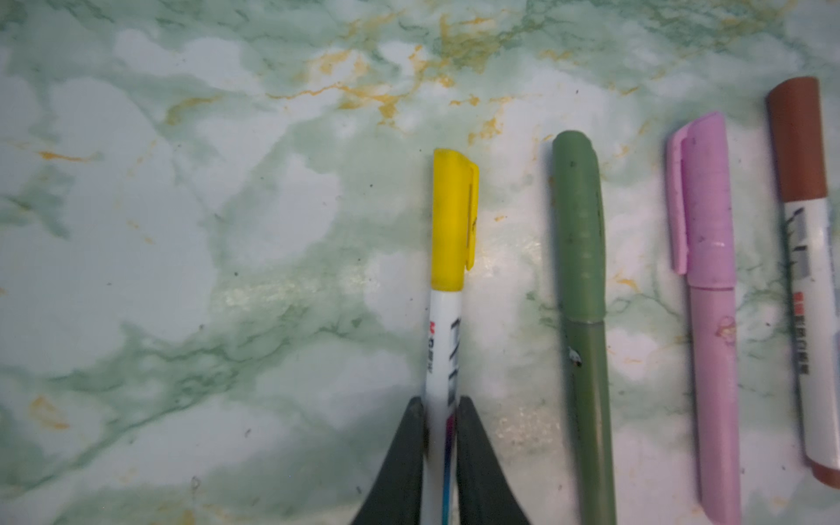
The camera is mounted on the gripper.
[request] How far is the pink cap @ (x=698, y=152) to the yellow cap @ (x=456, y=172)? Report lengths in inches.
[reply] 3.4
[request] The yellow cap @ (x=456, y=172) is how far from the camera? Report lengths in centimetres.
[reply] 8.8
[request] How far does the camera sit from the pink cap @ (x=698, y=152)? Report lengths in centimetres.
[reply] 10.3
